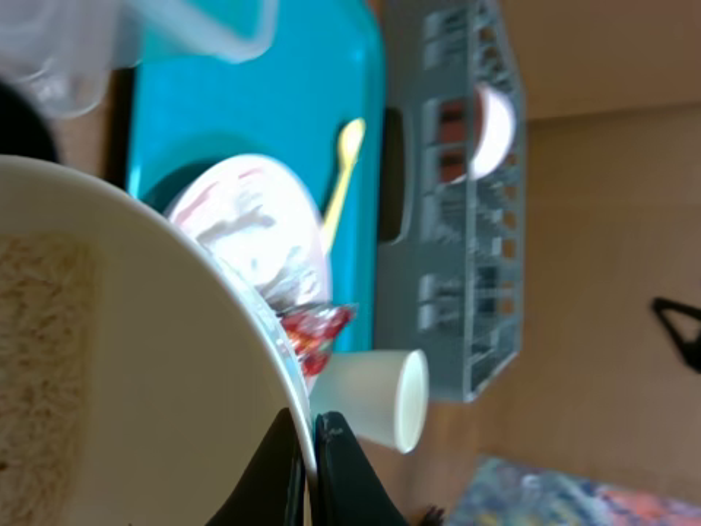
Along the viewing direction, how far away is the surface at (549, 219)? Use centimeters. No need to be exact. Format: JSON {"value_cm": 111}
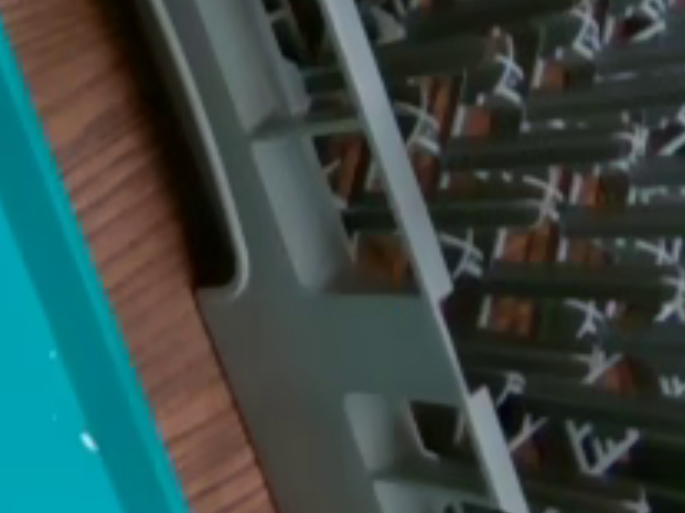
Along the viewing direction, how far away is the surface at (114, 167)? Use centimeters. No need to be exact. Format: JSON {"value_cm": 35}
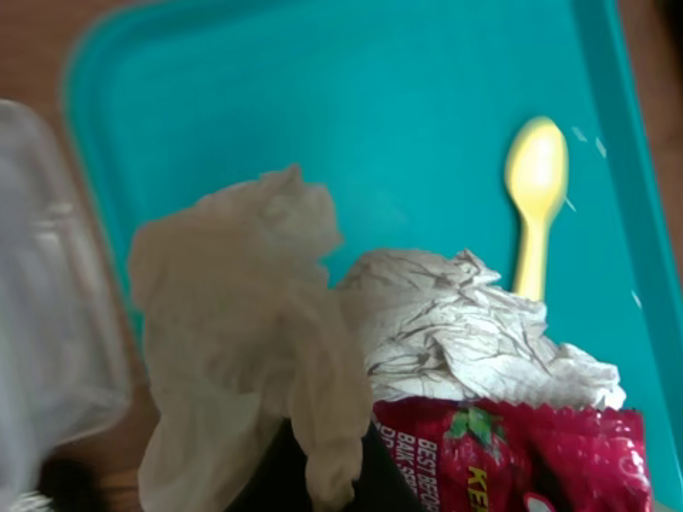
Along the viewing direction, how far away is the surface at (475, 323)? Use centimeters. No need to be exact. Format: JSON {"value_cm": 12}
